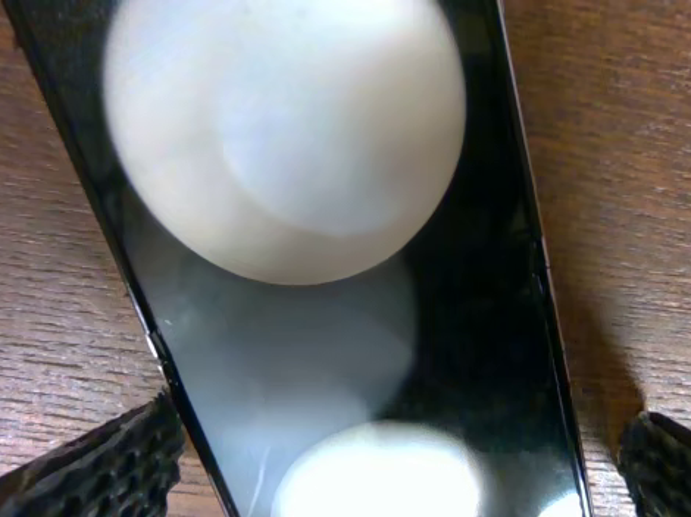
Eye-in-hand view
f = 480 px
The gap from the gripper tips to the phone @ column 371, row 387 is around 14 mm.
